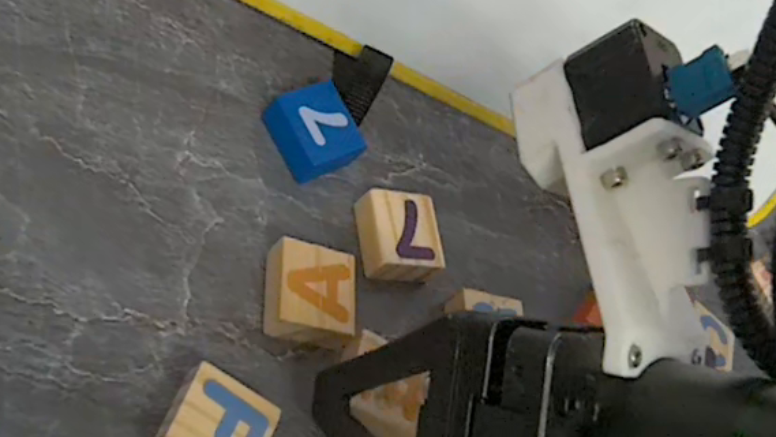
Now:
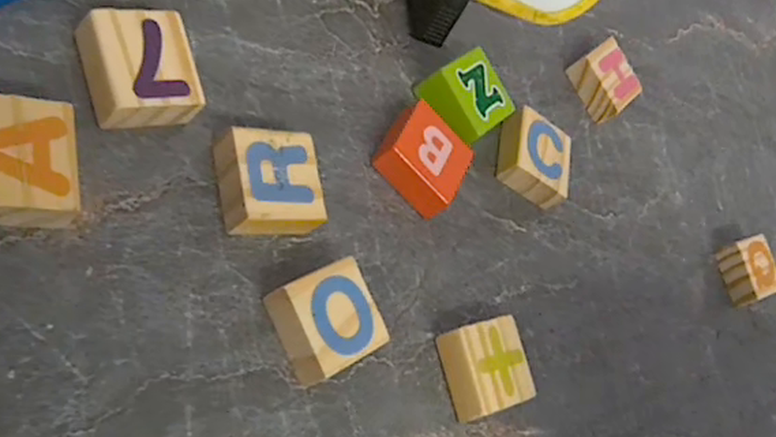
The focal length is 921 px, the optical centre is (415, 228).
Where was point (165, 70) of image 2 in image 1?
[418, 239]
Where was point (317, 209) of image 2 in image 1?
hidden
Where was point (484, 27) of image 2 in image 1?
hidden
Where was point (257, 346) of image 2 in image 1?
out of view
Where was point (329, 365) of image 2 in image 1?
out of view
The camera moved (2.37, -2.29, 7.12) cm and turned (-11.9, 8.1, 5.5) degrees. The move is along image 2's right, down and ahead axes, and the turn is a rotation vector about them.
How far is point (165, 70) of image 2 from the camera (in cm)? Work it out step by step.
Match in image 1: (418, 239)
Lens distortion: small, but non-square pixels can throw off triangulation
Depth by eye ~ 28.4 cm
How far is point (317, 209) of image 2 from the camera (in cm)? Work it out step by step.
Match in image 1: hidden, so can't triangulate
Depth by eye ~ 30.5 cm
